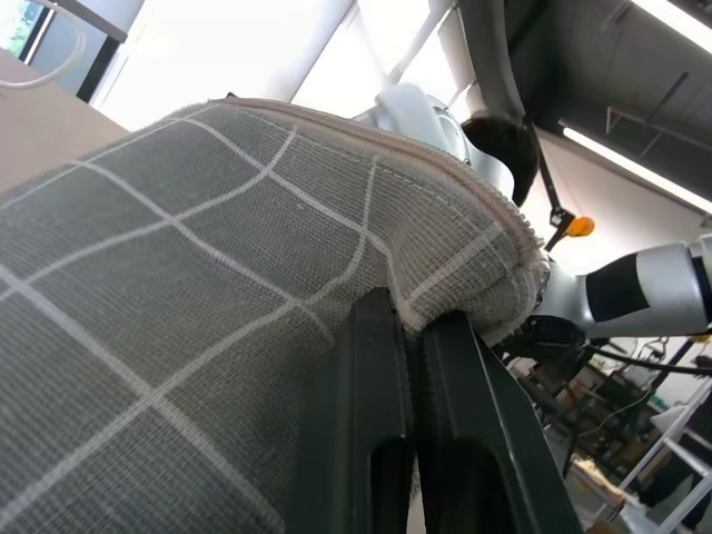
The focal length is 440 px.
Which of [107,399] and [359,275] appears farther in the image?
[359,275]

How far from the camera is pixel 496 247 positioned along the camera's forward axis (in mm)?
76

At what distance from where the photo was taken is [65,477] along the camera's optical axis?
0.070 m

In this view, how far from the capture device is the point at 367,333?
0.233 ft

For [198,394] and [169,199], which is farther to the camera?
[169,199]

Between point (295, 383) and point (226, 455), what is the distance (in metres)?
0.019

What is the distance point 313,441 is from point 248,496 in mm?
22

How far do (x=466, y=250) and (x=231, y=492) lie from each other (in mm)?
56

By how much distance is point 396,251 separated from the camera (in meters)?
0.088

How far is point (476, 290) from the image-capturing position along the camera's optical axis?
76 millimetres

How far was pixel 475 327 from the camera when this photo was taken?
0.263 feet

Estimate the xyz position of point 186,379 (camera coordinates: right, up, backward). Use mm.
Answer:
(-32, -21, -81)

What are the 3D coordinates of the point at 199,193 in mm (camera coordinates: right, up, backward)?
(-44, 21, -121)

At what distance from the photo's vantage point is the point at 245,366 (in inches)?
3.45

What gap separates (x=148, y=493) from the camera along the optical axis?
0.226 feet

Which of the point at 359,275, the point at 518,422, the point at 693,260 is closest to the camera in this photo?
the point at 518,422

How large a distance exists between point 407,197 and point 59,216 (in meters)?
0.087
